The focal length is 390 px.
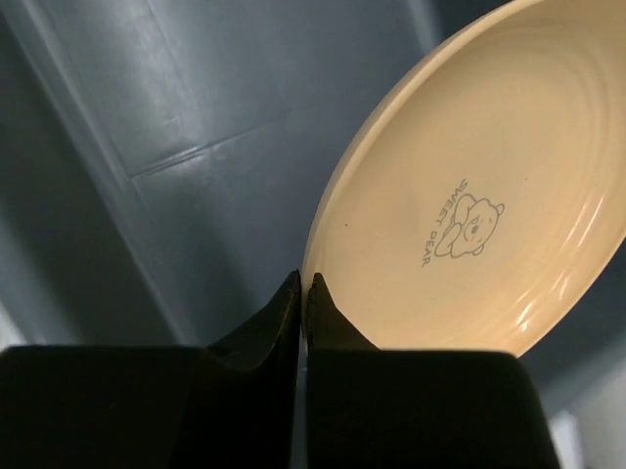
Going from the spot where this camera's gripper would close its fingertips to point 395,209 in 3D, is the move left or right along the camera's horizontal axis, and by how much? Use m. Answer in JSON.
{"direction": "right", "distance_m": 0.036}

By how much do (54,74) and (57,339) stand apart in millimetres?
196

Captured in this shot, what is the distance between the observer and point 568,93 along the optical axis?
166 mm

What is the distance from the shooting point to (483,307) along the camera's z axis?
21.5 cm

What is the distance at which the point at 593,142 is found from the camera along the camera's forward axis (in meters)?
0.19

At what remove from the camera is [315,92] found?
0.32 m

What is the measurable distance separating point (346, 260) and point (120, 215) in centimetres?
21.2

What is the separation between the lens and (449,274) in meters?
0.19

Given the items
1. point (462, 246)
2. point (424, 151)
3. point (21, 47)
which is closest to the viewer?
point (424, 151)

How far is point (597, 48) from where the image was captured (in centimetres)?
15.4

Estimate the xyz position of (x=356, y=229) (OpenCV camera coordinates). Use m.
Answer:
(0.014, -0.001, 0.150)

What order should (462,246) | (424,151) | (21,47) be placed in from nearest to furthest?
1. (424,151)
2. (462,246)
3. (21,47)

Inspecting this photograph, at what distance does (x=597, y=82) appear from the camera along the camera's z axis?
6.56 inches

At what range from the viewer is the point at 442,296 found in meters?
0.20

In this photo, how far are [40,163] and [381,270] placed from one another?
0.847 ft

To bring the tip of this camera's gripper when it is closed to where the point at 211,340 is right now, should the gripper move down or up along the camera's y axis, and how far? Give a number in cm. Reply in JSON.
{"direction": "down", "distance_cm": 7.3}

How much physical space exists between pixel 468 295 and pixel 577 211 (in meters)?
0.07

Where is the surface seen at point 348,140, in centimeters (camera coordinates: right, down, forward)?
(2.4, -8.1, 33.8)

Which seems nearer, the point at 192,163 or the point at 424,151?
the point at 424,151

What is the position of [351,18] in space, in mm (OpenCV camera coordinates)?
(26, -182, 324)

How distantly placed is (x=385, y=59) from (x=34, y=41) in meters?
0.27

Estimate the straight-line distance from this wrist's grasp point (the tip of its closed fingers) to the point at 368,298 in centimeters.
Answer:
3.7

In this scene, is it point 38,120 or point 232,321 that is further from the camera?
point 232,321

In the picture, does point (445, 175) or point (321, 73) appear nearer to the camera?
point (445, 175)

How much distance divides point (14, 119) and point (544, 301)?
0.36 metres

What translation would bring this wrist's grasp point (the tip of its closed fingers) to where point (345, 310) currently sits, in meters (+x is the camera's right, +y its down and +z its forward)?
(0.016, 0.015, 0.017)

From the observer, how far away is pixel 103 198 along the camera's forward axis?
0.28 m
